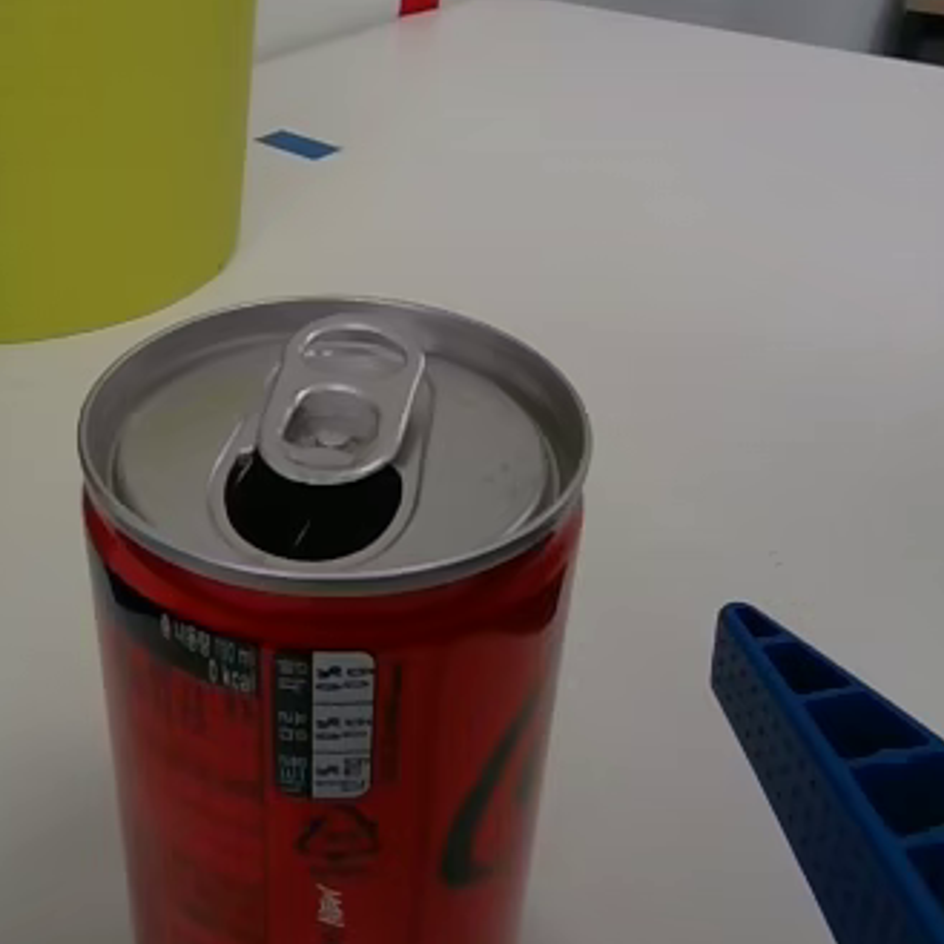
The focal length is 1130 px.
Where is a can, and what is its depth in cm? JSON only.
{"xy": [331, 612], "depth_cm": 9.6}
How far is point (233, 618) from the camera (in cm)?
9.8
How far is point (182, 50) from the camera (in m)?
0.32
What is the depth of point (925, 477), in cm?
27.8
